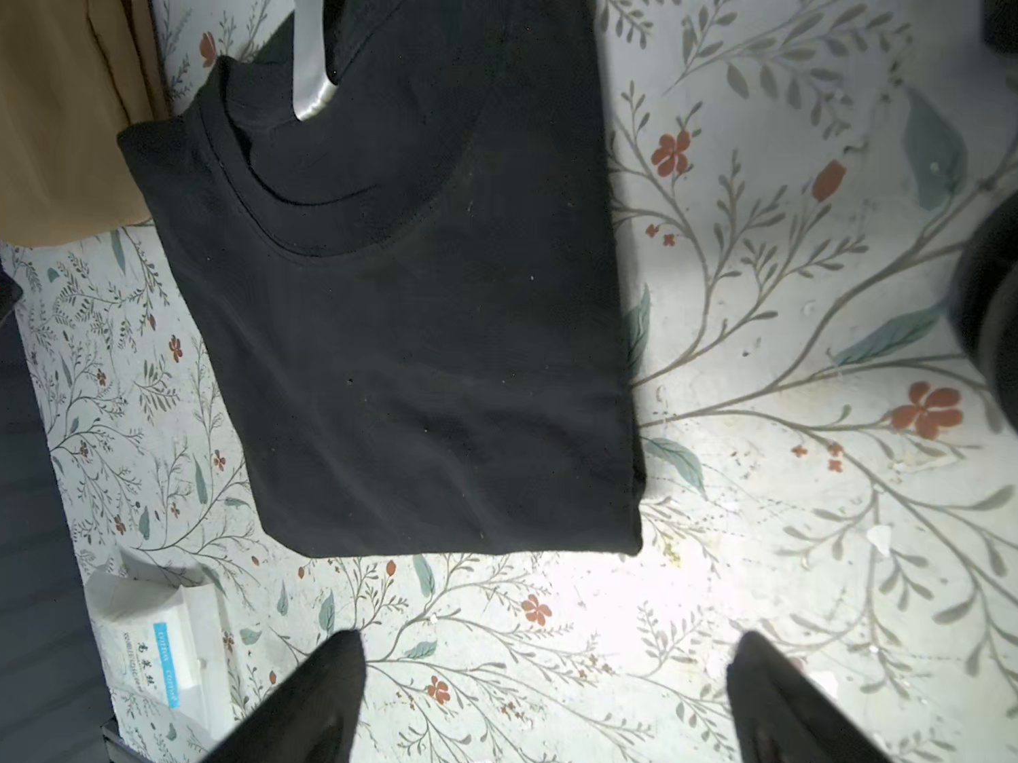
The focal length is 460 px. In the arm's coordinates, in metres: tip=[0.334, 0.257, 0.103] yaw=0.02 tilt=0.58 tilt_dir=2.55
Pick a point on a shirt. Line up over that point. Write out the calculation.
Shirt: at (413, 318)
Where the gripper would land: (656, 506)
Gap right in the picture ≈ -0.095 m
Gap up in the picture ≈ 0.066 m
Picture right, in the arm's axes = (cos(yaw), sin(yaw)) = (cos(0.02), sin(0.02)) = (1.000, 0.020)
Picture up, in the arm's axes = (-sin(yaw), cos(yaw)) = (-0.020, 1.000)
Move = gap right × picture right + gap up × picture up = -0.095 × (1.000, 0.020) + 0.066 × (-0.020, 1.000) = (-0.096, 0.064) m
Goal = tip + move = (0.334, 0.257) + (-0.096, 0.064) = (0.238, 0.321) m
Length of the move = √((-0.096)² + 0.064²) = 0.115 m
Lined up before moving (within 0.02 m)? 0.115 ≥ 0.02, so no
